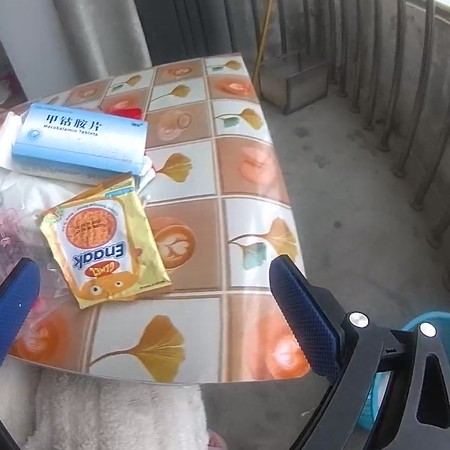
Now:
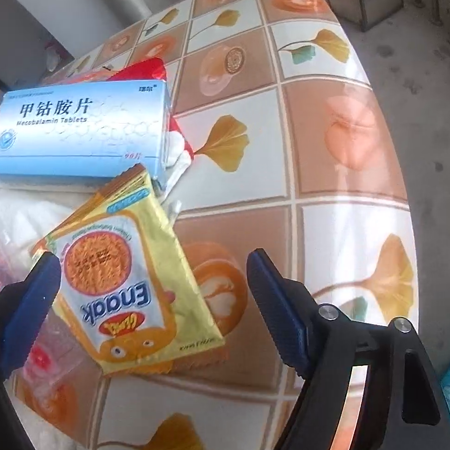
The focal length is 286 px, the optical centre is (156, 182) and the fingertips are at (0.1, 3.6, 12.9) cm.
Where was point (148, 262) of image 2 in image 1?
[127, 230]
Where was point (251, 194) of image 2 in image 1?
[193, 193]
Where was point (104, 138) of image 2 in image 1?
[109, 147]
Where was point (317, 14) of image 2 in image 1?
[246, 97]
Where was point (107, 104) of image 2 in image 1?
[111, 128]
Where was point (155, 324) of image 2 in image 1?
[126, 270]
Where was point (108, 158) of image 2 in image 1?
[111, 159]
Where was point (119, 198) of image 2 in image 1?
[114, 189]
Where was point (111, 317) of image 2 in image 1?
[95, 263]
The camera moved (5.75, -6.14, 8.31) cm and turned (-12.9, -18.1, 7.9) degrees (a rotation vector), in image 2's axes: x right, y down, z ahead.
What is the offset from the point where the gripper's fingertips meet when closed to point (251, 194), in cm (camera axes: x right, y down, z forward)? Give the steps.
Match in image 1: (193, 193)
Lens distortion: small
Corrected for the turn = (193, 193) rotated by (12.9, 18.1, -7.9) degrees = (291, 113)
Parallax in y = 113 - 194 = -81 px
Pixels from centre = 113 - 182 = -69 px
Depth = (focal length * move down - pixels from centre * move ahead) / parallax = (286 * (-6.14) - (-69) * 8.31) / (-81) = (-1756.04 - (-573.39)) / (-81) = -1182.65 / (-81) = 14.6 cm
Right of the camera: about 5.1 cm
Down from the camera: about 0.7 cm
Offset = (right, down, depth) - fingertips = (5.1, 0.7, 14.6) - (0.1, 3.6, 12.9) = (5.0, -2.9, 1.7) cm
Between the fingers? no
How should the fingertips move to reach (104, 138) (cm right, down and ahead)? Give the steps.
Match in image 1: (109, 147)
Lens distortion: small
Corrected for the turn = (109, 147) rotated by (12.9, 18.1, -7.9) degrees = (191, 79)
Parallax in x = 191 - 104 = 87 px
Pixels from centre = 191 - 156 = 35 px
Depth = (focal length * move right - pixels from centre * move ahead) / parallax = (286 * 5.75 - 35 * 8.31) / 87 = (1644.5 - 290.85) / 87 = 1353.65 / 87 = 15.6 cm
Right of the camera = (x - centre x) * depth / focal length = (104 - 156) * 15.6 / 286 = -2.8 cm
Down from the camera = (y - centre y) * depth / focal length = (138 - 182) * 15.6 / 286 = -2.4 cm
Offset = (right, down, depth) - fingertips = (-2.8, -2.4, 15.6) - (0.1, 3.6, 12.9) = (-2.9, -6.0, 2.7) cm
Between the fingers? no
